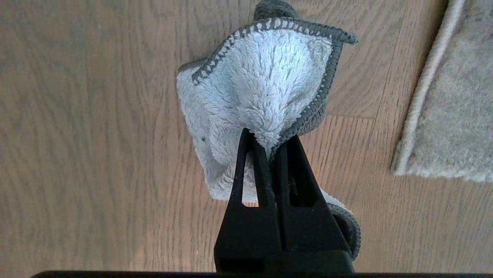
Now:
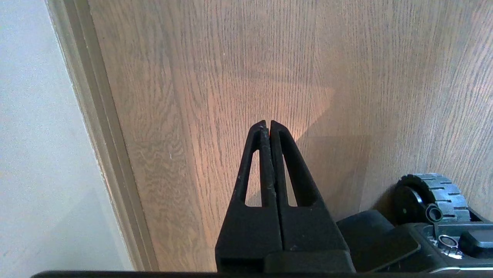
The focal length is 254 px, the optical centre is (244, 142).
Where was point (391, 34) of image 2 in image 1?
[448, 248]
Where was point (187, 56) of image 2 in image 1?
[134, 248]
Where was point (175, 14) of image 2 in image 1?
[121, 190]
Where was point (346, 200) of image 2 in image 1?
out of view
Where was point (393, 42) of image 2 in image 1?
[448, 257]
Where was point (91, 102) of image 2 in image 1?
out of view
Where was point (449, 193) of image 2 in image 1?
out of view
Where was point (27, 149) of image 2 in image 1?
out of view
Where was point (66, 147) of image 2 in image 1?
out of view
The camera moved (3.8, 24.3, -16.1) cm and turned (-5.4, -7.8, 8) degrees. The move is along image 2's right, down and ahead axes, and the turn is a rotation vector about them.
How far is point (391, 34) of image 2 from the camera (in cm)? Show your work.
Match in image 1: (448, 248)
Lens distortion: small
Without the rotation = (448, 248) rotated by (5.4, 7.8, -8) degrees = (517, 199)
Parallax in y = 199 − 34 = 165 px
Pixels from centre = 199 − 142 = 57 px
Depth = (focal length × move down − pixels from centre × move ahead) / parallax = (254 × 24.3 − 57 × (-16.1)) / 165 = (6172.2 − (-917.7)) / 165 = 7089.9 / 165 = 43.0 cm
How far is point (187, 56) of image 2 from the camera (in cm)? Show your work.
Match in image 1: (134, 248)
Lens distortion: small
Without the rotation = (134, 248) rotated by (5.4, 7.8, -8) degrees = (189, 228)
Parallax in y = 228 − 56 = 172 px
Pixels from centre = 228 − 142 = 86 px
Depth = (focal length × move down − pixels from centre × move ahead) / parallax = (254 × 24.3 − 86 × (-16.1)) / 172 = (6172.2 − (-1384.6)) / 172 = 7556.8 / 172 = 43.9 cm
